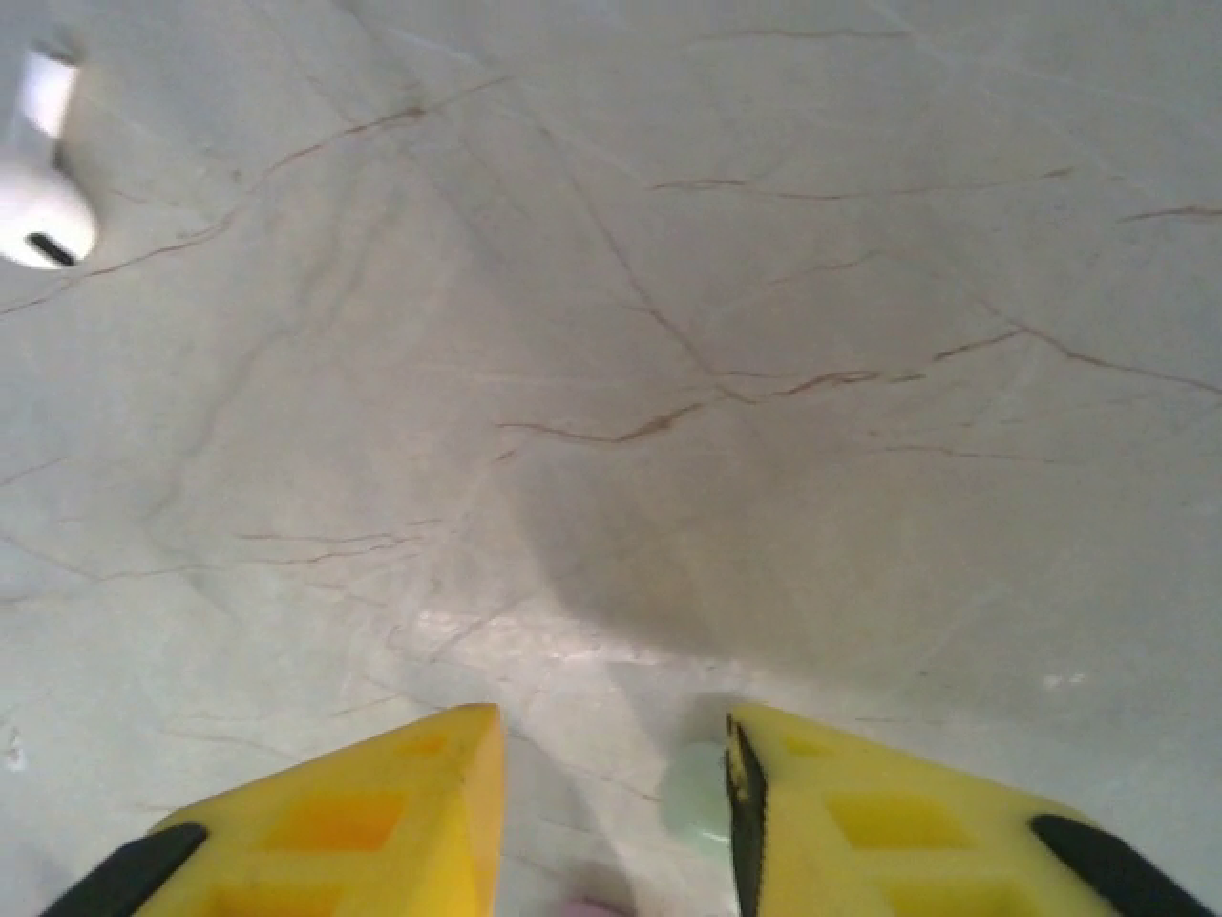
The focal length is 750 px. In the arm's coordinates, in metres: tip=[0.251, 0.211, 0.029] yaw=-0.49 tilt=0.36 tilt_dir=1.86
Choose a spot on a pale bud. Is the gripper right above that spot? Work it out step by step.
Pale bud: at (692, 793)
Going straight down, the gripper lands at: (648, 669)
Gap right in the picture ~ 0.006 m
Gap up in the picture ~ -0.020 m
Picture right, in the arm's axes = (cos(yaw), sin(yaw)) = (cos(-0.49), sin(-0.49)) = (0.882, -0.471)
Picture up, in the arm's axes = (-sin(yaw), cos(yaw)) = (0.471, 0.882)
Move = gap right * picture right + gap up * picture up = 0.006 * (0.882, -0.471) + (-0.020) * (0.471, 0.882) = (-0.004, -0.020) m
New position = tip + move = (0.251, 0.211) + (-0.004, -0.020) = (0.247, 0.191) m
Distance to move = sqrt((-0.004)**2 + (-0.020)**2) = 0.02040 m
Lined up (within 0.02 m)? 0.02040 >= 0.02, so no
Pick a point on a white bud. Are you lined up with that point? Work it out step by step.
White bud: at (39, 191)
Going straight down, the gripper lands at: (648, 669)
Gap right in the picture ~ -0.088 m
Gap up in the picture ~ 0.071 m
Picture right, in the arm's axes = (cos(yaw), sin(yaw)) = (cos(-0.49), sin(-0.49)) = (0.882, -0.471)
Picture up, in the arm's axes = (-sin(yaw), cos(yaw)) = (0.471, 0.882)
Move = gap right * picture right + gap up * picture up = -0.088 * (0.882, -0.471) + 0.071 * (0.471, 0.882) = (-0.044, 0.104) m
New position = tip + move = (0.251, 0.211) + (-0.044, 0.104) = (0.207, 0.315) m
Distance to move = sqrt((-0.044)**2 + 0.104**2) = 0.113 m
Lined up (within 0.02 m)? 0.113 >= 0.02, so no
